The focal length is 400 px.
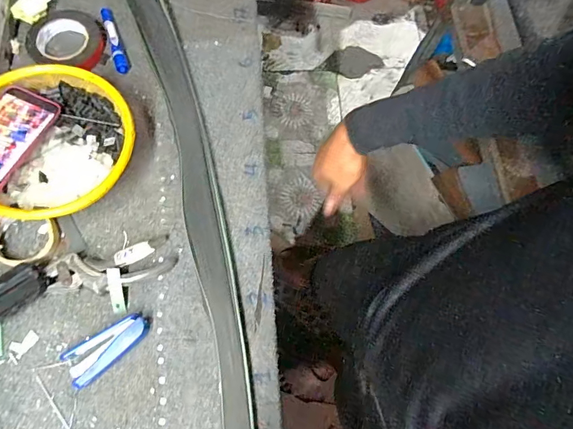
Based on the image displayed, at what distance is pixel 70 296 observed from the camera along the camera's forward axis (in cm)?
53.3

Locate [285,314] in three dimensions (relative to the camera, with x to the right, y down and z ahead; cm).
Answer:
(-0.8, 35.9, 145.4)

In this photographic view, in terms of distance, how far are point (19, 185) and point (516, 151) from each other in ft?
2.779

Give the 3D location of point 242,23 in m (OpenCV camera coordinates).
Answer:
(-0.081, -0.346, 0.713)

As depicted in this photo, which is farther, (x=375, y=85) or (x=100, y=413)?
(x=375, y=85)

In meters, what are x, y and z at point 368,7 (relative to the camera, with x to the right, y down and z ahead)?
(0.385, -0.993, 1.942)

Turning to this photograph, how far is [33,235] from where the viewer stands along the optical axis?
0.551m

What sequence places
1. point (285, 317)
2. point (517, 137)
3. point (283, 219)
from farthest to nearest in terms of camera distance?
point (283, 219), point (285, 317), point (517, 137)

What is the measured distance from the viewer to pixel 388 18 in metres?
1.956

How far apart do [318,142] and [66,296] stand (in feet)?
4.433

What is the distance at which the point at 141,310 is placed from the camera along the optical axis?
21.20 inches

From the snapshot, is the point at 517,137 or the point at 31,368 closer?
the point at 31,368

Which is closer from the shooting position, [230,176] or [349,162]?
[349,162]

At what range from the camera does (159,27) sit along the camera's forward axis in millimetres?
665

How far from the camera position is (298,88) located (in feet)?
5.894

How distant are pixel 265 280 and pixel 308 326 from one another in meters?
0.917

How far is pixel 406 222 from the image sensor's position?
1.163m

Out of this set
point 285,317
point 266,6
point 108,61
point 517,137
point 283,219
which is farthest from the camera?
point 266,6

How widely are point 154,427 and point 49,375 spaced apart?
15.3cm

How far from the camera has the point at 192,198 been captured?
1.963 ft

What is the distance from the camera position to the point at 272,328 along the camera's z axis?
1.833ft

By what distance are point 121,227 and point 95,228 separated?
3.8 cm

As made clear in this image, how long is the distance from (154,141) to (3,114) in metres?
0.208
